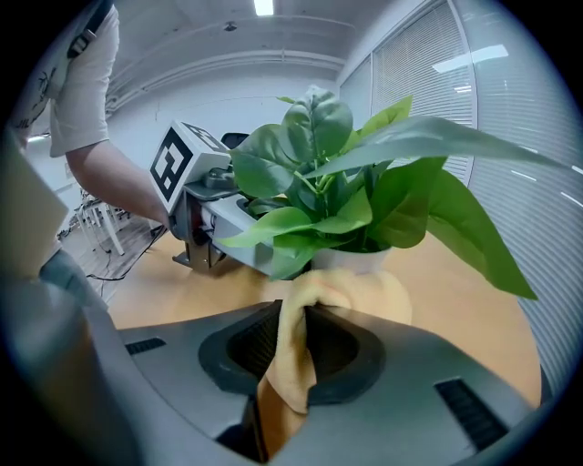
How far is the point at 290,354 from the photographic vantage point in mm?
90

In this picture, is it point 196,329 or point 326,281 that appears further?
point 326,281

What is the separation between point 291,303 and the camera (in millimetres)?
96

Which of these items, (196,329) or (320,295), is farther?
(320,295)

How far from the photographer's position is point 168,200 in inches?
3.83

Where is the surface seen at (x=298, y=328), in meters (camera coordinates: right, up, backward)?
(0.003, -0.074, -0.095)

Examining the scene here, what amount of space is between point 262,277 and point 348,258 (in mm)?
137

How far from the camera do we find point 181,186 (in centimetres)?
9.2

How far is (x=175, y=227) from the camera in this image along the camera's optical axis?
0.107 meters

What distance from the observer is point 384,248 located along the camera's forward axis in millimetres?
110

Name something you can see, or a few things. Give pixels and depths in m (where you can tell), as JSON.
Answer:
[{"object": "pot", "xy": [355, 259], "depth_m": 0.105}, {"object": "yellow cloth", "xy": [364, 292]}]

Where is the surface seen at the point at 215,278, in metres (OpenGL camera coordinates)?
(-0.119, -0.068, -0.187)

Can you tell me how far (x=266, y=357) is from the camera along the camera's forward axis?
0.267 feet

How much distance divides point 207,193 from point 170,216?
4.7 centimetres

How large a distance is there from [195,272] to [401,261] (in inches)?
15.08

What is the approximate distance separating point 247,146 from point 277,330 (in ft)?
0.500

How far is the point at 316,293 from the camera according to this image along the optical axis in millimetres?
96
